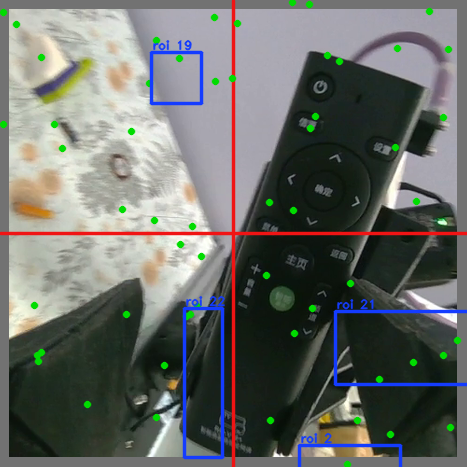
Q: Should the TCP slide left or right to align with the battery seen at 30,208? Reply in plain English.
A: The battery seen at 30,208 lies to the gripper's left.
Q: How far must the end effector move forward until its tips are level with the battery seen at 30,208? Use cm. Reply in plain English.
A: Moving straight along its axis, the tool tip reaches the level of the battery seen at 30,208 after 21.5 centimeters.
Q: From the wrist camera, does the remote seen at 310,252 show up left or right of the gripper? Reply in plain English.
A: Relative to my fingers, the remote seen at 310,252 is on my right.
